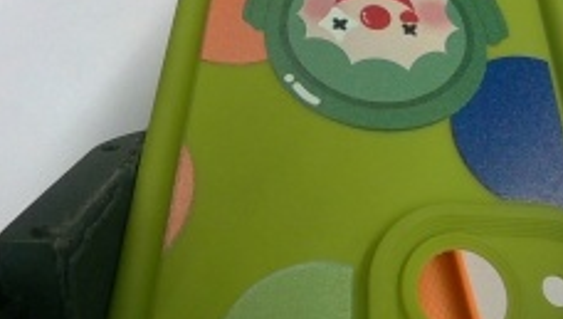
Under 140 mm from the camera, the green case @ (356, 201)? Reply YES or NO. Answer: YES
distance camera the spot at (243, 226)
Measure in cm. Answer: 7.3 cm or so.
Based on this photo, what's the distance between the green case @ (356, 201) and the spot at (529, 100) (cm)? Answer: Roughly 3.3 cm in a straight line.
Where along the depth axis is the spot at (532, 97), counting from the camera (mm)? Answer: I'd estimate 81 mm.
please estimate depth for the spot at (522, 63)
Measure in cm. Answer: It's roughly 8.4 cm from the lens.
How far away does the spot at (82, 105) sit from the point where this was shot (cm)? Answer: It's roughly 21.4 cm from the lens.
